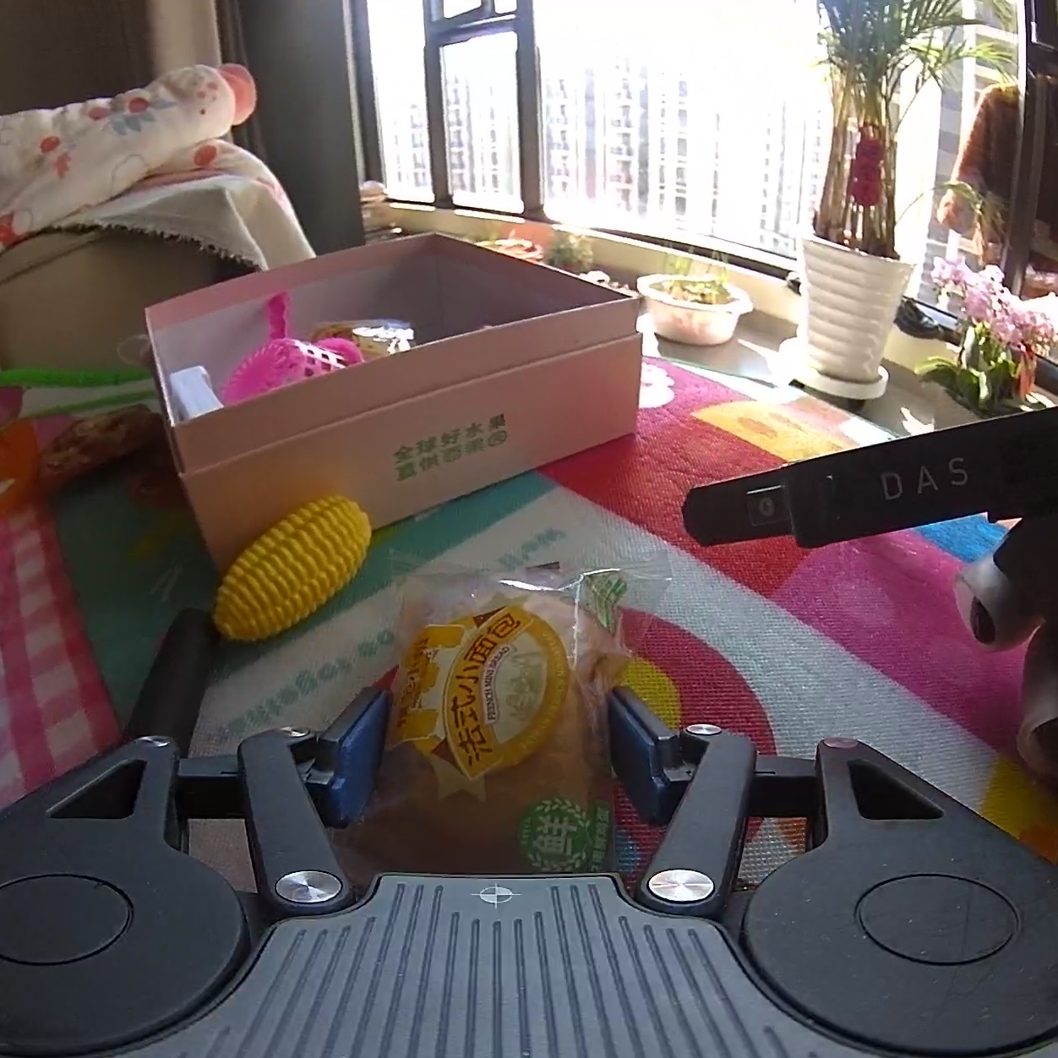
gripper opening for the yellow corn toy: 30 mm
the pink box z distance from camera: 241 mm
depth reading for the yellow corn toy: 198 mm
